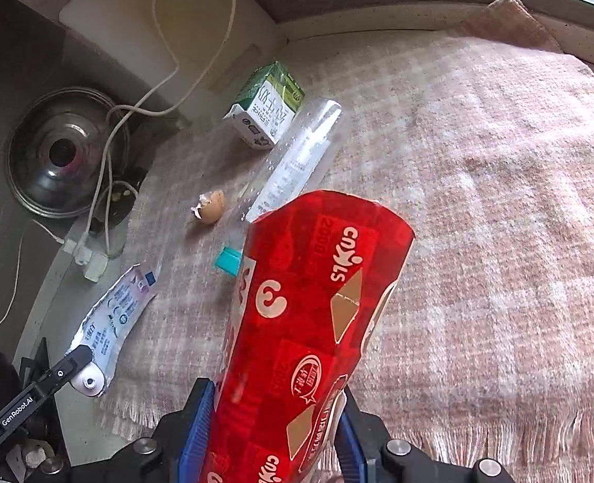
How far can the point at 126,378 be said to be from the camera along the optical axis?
31.7 cm

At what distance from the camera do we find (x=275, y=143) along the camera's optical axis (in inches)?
14.51

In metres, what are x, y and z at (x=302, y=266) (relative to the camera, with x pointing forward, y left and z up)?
(0.085, -0.001, -0.007)

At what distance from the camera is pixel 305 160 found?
32.1 centimetres

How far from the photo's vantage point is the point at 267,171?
335 millimetres

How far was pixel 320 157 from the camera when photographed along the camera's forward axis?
323 mm

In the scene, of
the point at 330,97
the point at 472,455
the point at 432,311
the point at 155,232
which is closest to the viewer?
the point at 472,455

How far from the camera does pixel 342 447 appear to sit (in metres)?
0.080

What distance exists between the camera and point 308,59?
485mm

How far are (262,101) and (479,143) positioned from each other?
0.238m

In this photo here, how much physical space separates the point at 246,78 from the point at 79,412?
2.143 feet

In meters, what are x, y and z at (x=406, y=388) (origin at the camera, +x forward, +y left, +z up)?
(0.160, -0.064, -0.080)

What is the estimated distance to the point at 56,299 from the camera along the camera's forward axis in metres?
0.614

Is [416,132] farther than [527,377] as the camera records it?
Yes

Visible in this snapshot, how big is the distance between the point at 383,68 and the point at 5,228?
2.652 ft

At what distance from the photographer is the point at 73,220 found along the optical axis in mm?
633

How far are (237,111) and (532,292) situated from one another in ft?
1.061

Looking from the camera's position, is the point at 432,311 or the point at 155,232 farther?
the point at 155,232

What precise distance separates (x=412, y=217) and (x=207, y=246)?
0.223m

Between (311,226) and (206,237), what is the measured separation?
11.48 inches

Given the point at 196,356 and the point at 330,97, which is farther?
the point at 330,97

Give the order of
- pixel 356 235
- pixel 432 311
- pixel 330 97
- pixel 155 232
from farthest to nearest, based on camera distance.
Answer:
pixel 155 232 > pixel 330 97 > pixel 432 311 > pixel 356 235

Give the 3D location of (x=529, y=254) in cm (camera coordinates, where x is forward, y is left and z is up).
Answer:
(16.1, -14.4, 0.0)
